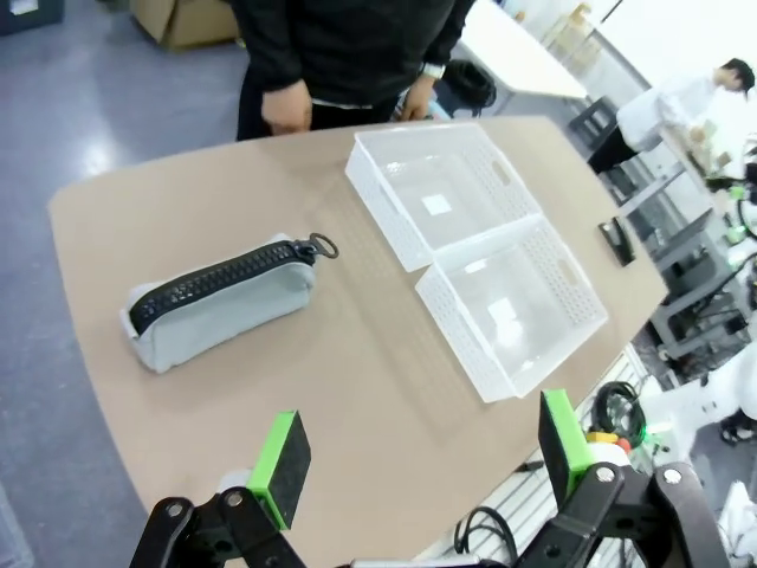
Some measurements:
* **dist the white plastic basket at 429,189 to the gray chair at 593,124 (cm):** 346
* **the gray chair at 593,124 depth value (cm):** 333
